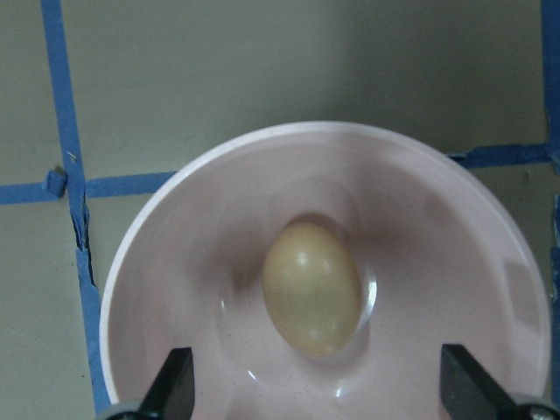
(1) Would turning the camera right reduce the error in centring the bowl at pixel (448, 258)?
Solution: yes
(2) Which half of the photo should I crop off to keep the part of the bowl at pixel (448, 258), right or left?
Solution: left
